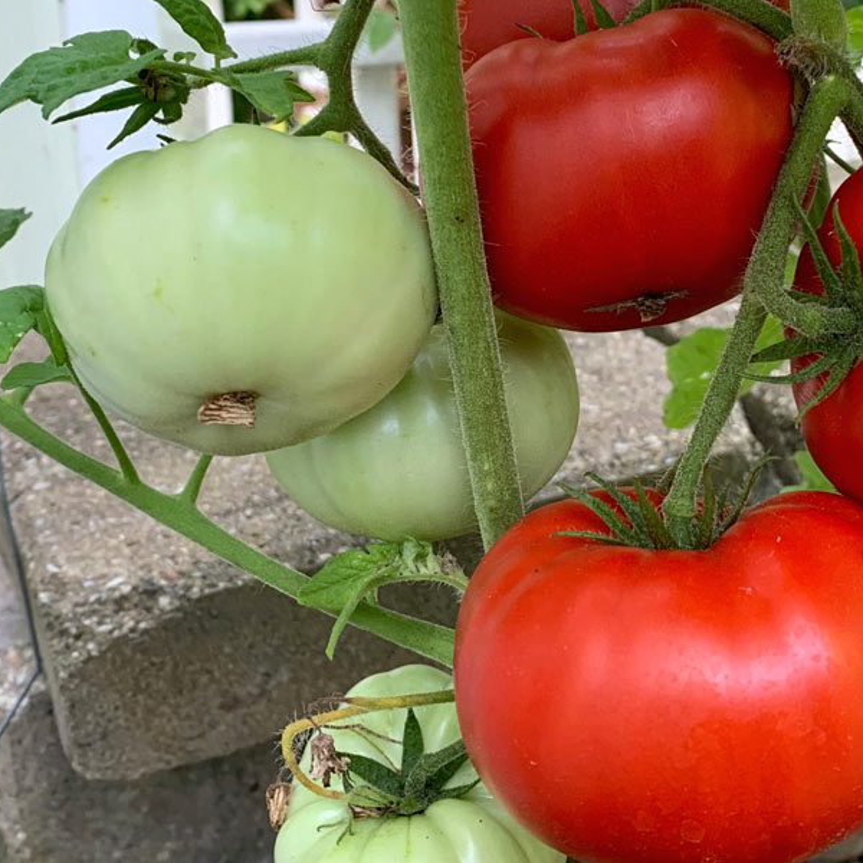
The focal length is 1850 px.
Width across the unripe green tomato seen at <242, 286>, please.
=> approx. 8.1cm
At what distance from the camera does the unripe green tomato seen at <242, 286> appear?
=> approx. 38.4cm
